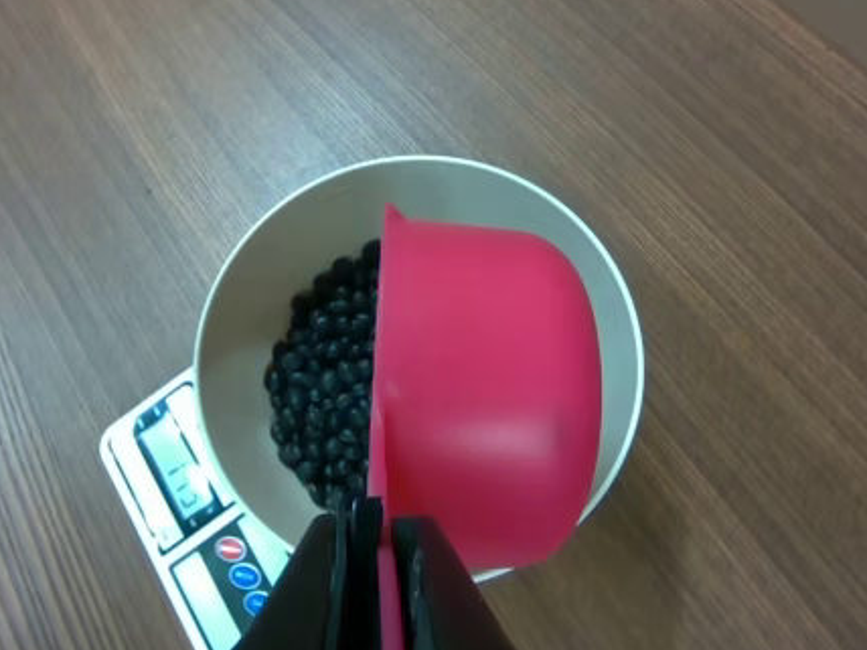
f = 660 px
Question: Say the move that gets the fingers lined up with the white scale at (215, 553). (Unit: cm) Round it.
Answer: 8 to the left; 16 down

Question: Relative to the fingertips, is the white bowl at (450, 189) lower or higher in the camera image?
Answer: higher

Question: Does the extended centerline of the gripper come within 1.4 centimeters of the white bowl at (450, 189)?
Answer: no

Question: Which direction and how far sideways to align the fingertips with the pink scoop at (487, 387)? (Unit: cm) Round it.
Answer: 2 to the right

